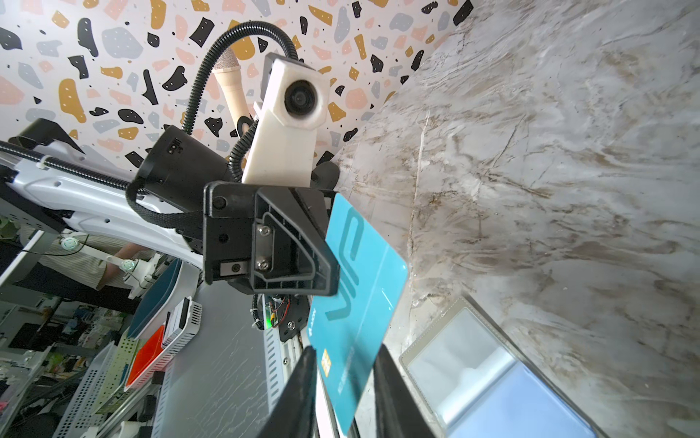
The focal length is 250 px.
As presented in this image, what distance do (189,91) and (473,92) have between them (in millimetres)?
585

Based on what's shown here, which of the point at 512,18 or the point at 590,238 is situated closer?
the point at 590,238

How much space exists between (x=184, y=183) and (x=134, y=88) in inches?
19.31

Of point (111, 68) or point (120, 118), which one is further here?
point (120, 118)

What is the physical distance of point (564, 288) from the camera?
235mm

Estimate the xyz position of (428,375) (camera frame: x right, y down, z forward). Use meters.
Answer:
(0.091, 0.160, 0.265)

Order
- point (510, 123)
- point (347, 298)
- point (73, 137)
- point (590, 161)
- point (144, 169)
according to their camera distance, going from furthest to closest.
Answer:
point (73, 137) > point (510, 123) > point (590, 161) > point (144, 169) > point (347, 298)

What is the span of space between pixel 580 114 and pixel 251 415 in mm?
614

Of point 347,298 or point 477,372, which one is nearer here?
point 347,298

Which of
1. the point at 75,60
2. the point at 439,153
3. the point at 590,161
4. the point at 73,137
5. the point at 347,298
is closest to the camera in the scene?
the point at 347,298

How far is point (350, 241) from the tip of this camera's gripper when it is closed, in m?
0.042

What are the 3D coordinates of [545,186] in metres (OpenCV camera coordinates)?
(0.237, -0.033, 0.289)

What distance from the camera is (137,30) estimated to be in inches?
18.54

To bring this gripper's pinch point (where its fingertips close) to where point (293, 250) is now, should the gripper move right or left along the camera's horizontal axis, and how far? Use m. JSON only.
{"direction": "left", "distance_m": 0.033}

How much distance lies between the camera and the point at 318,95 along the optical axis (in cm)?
16.0

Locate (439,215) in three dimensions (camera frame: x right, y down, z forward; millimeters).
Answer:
(139, -1, 359)

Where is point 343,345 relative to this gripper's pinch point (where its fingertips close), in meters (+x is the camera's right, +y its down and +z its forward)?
(0.001, 0.002, 0.012)

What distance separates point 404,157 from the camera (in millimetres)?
468

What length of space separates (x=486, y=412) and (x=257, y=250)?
0.242 metres

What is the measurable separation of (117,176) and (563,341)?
0.479 meters

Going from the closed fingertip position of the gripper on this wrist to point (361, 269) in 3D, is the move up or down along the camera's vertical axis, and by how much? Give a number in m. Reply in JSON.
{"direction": "up", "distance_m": 0.031}

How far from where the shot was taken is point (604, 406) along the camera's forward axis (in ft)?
0.618

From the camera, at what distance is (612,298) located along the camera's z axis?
213 millimetres

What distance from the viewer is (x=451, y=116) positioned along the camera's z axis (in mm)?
443

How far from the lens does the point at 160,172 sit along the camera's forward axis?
19.4 centimetres

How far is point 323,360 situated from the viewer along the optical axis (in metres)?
0.123

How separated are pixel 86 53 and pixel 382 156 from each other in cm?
59.6
